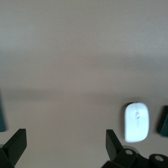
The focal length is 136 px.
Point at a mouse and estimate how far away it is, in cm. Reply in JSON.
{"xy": [136, 122], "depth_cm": 33.0}
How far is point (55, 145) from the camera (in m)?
0.38
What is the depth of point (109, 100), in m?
0.34
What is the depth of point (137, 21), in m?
0.29
